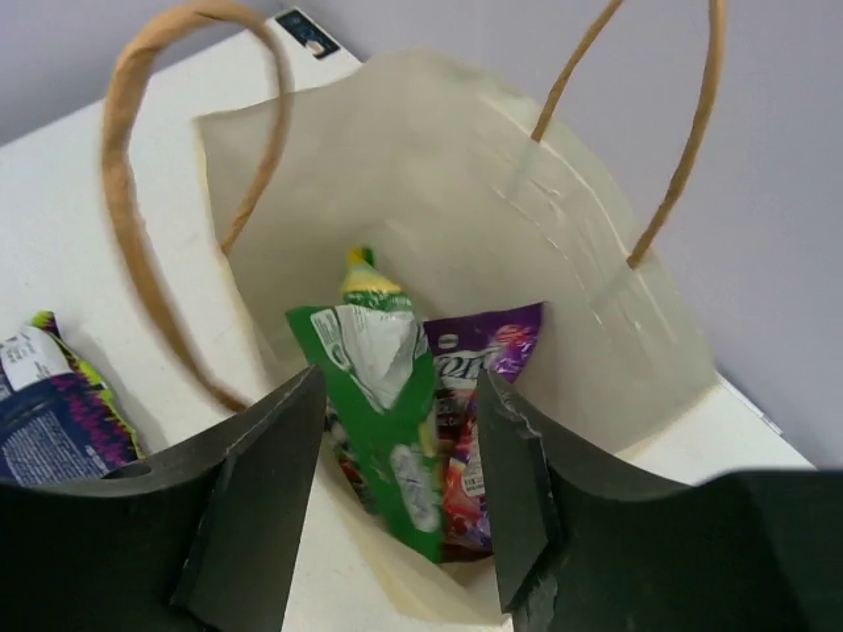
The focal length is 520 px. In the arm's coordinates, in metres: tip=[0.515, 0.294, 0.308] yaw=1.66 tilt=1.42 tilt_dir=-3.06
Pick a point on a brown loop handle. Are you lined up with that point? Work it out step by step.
Brown loop handle: at (680, 178)
Going straight down, the gripper lands at: (417, 533)
Offset right in the image ≈ 0.191 m
Offset up in the image ≈ 0.217 m
Image right, in the arm's axes = (cos(yaw), sin(yaw)) = (cos(1.66), sin(1.66)) = (-0.089, 0.996)
Image up, in the arm's axes = (-sin(yaw), cos(yaw)) = (-0.996, -0.089)
Move = offset right · image right + offset up · image up = 0.191 · (-0.089, 0.996) + 0.217 · (-0.996, -0.089) = (-0.233, 0.171) m
New position = tip + move = (0.515, 0.294) + (-0.233, 0.171) = (0.282, 0.465) m
Distance to move = √((-0.233)² + 0.171²) = 0.289 m
Lined up (within 0.02 m)? 0.289 ≥ 0.02, so no
